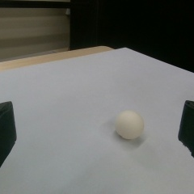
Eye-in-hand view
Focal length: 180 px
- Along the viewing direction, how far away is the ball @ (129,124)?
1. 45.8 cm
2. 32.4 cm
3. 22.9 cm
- 3
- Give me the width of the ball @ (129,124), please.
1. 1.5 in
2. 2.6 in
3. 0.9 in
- 1
